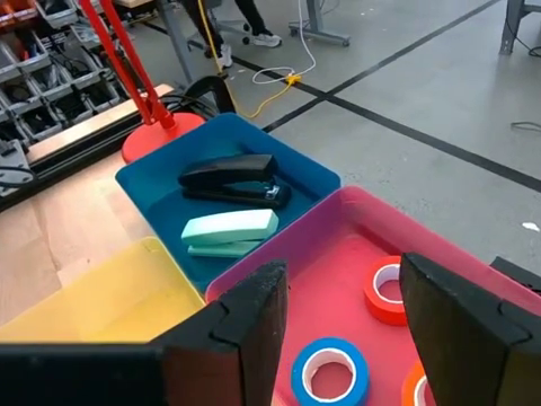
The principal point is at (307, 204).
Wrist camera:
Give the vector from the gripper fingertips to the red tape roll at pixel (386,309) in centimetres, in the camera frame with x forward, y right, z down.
(21.1, 5.8, 7.2)
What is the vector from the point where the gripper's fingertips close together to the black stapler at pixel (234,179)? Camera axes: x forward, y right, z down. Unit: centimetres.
(34.8, -10.1, -5.2)
